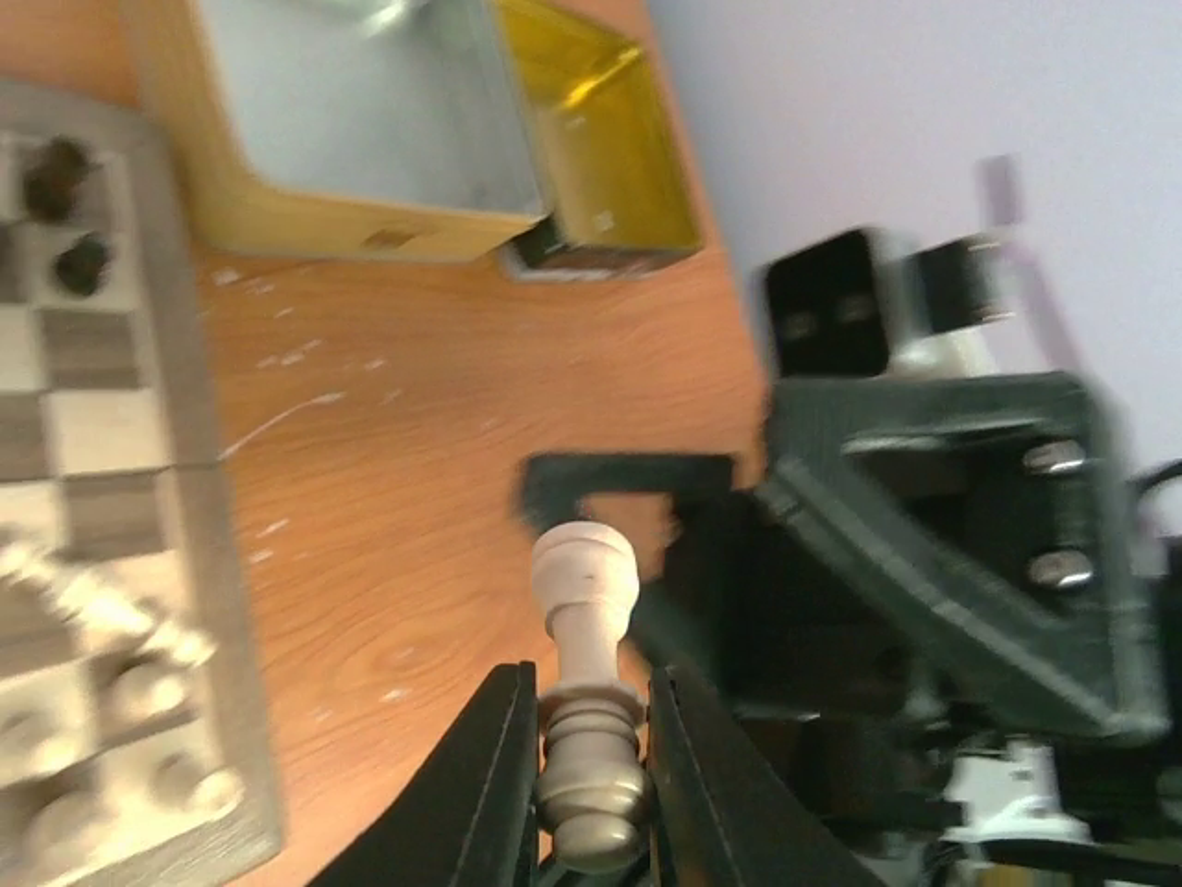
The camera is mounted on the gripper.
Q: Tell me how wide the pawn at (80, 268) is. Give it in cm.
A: 1.5 centimetres
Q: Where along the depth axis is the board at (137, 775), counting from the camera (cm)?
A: 23.0 centimetres
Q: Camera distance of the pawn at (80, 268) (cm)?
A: 23.7 centimetres
